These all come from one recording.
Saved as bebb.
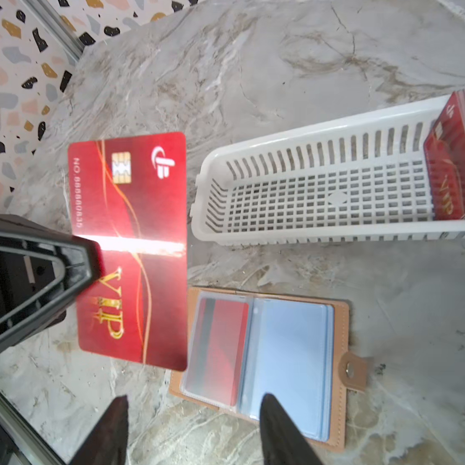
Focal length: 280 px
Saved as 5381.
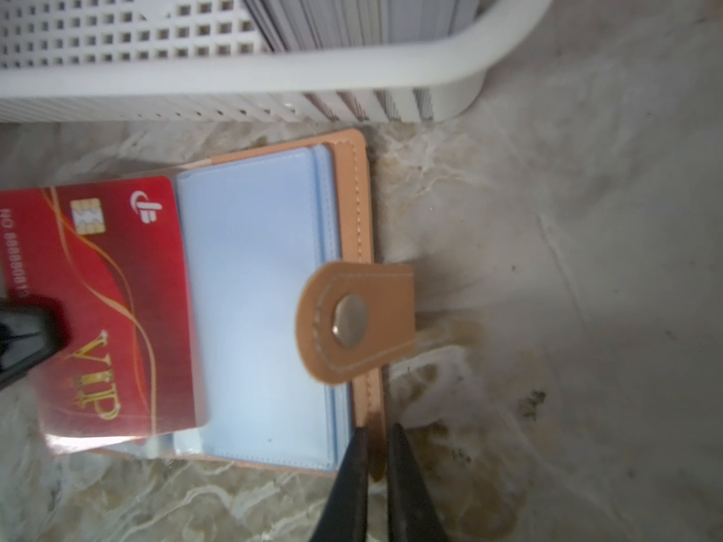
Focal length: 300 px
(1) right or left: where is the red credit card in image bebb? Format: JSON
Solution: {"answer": "left"}
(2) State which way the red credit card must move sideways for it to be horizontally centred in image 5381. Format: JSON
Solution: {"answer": "right"}
